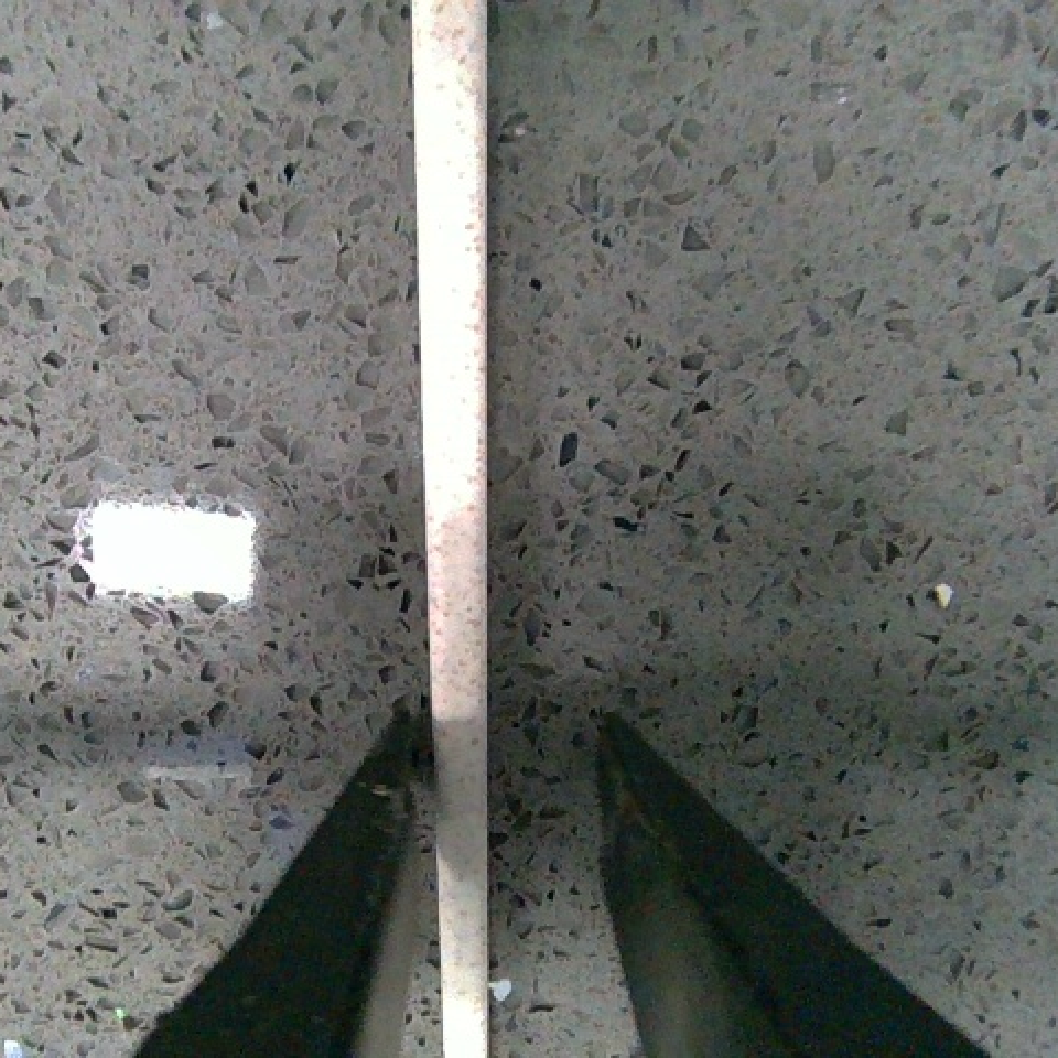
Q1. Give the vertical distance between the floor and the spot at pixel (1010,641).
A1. 0.0 centimeters

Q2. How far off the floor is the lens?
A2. 9.5 centimeters

